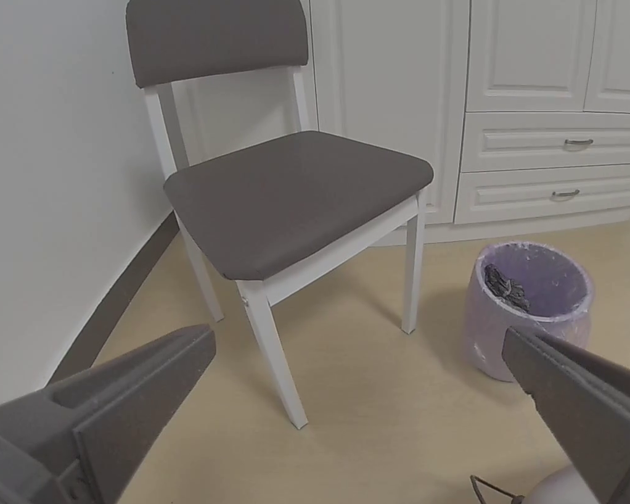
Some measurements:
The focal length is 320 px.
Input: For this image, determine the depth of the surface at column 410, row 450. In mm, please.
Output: 555 millimetres
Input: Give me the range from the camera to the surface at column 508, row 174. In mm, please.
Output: 832 millimetres
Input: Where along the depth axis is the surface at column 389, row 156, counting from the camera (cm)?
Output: 55.0 centimetres
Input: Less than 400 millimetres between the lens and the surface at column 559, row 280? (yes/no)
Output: no
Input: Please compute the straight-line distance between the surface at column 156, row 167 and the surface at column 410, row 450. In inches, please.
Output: 44.1 inches
